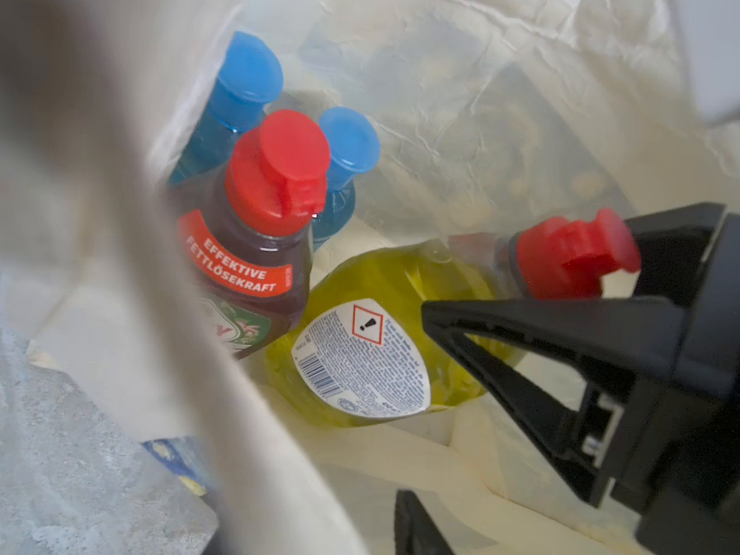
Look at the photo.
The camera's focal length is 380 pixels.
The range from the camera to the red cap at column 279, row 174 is 10 centimetres.
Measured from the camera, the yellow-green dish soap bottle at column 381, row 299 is 17 centimetres away.
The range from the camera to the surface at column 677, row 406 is 9 centimetres.
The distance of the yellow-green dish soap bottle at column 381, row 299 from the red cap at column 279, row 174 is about 8 centimetres.
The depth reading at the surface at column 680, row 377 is 9 centimetres.
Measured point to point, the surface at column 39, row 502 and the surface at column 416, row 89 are 30 centimetres apart.
